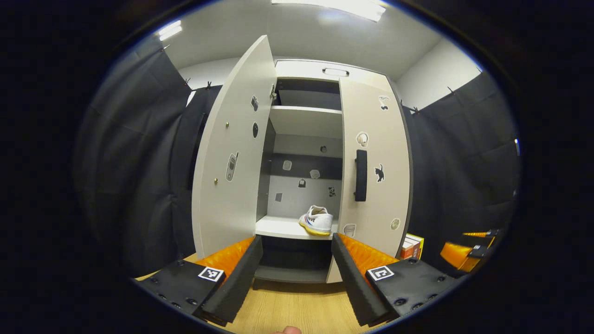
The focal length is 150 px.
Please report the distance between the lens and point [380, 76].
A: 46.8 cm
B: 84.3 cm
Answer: A
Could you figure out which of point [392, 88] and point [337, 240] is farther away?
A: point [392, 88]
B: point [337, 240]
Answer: A
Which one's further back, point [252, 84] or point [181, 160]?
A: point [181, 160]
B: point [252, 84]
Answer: A
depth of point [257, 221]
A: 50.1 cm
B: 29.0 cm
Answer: A
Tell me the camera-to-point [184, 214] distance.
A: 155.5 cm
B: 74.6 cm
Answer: B
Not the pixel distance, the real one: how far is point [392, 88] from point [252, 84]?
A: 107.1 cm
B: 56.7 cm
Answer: B
